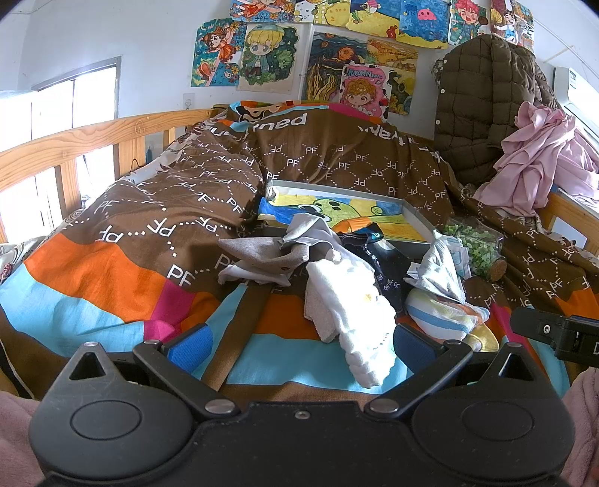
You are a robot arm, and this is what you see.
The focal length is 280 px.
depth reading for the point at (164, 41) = 0.984 meters
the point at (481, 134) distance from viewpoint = 0.801 meters
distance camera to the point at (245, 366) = 0.232 meters
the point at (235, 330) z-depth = 0.259 meters
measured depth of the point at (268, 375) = 0.228 meters
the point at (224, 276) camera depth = 0.317 meters
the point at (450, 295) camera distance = 0.335 meters
